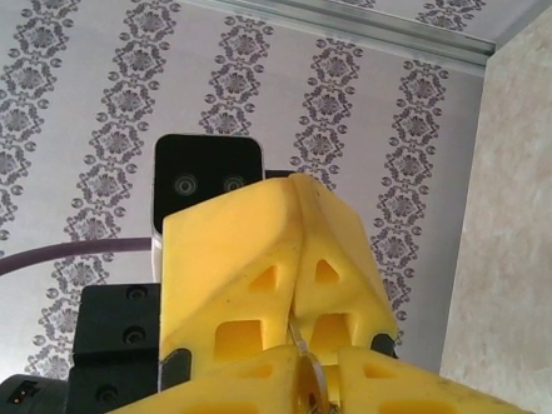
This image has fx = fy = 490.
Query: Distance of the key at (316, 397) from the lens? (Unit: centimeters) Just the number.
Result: 8.9
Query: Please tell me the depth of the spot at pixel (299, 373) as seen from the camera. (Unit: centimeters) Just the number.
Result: 8.4
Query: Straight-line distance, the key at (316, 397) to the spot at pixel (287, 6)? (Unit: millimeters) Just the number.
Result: 683
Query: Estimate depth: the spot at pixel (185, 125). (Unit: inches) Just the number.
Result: 27.2
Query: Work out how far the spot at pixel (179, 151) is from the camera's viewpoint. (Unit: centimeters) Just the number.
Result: 19.5
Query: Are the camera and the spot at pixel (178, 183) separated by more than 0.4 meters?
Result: No.
